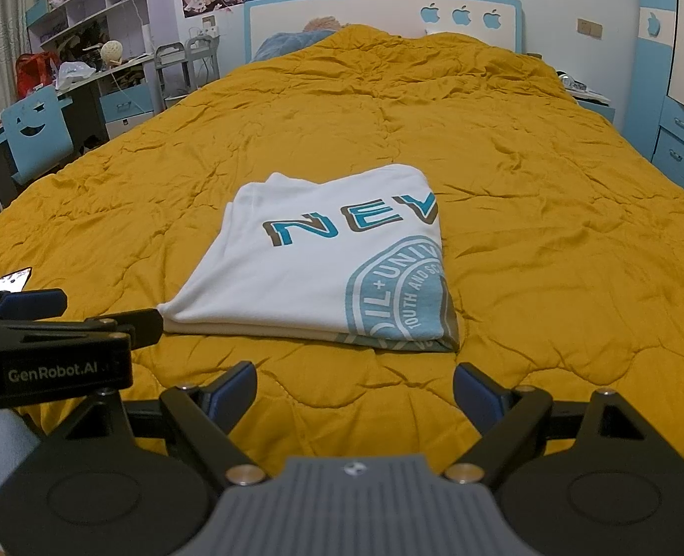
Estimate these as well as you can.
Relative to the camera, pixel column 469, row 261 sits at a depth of 14 in.
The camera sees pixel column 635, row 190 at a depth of 19 in.
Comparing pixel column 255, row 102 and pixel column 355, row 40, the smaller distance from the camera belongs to pixel column 255, row 102.
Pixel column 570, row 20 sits 55 in from the camera.
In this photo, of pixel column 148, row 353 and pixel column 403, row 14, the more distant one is pixel column 403, row 14.
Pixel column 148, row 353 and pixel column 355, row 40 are 62 in apart.
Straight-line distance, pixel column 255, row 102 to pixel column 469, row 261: 40 in.
